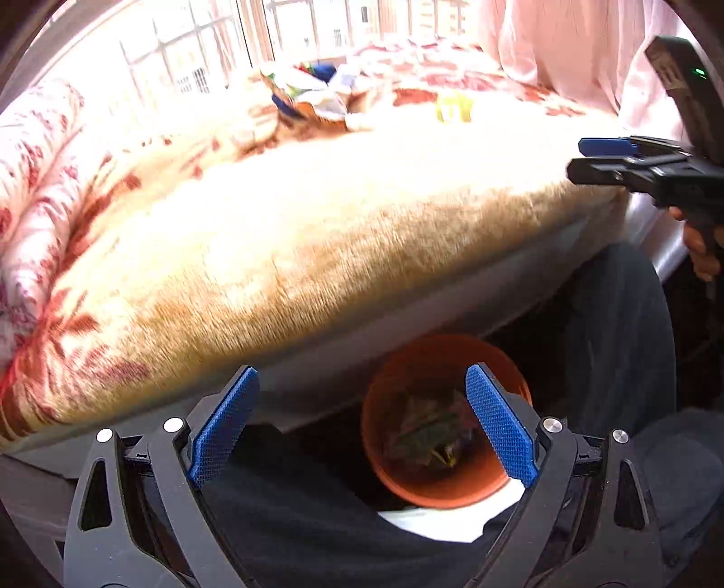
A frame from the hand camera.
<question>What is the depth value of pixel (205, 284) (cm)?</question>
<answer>15.3 cm</answer>
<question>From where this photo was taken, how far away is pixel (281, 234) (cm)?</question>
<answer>16.8 cm</answer>
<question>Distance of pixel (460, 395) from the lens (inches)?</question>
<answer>18.2 in</answer>
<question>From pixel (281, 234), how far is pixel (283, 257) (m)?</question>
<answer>0.016 m</answer>
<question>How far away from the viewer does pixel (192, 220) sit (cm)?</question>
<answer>17.9 cm</answer>
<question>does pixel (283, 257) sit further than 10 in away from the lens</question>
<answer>No</answer>
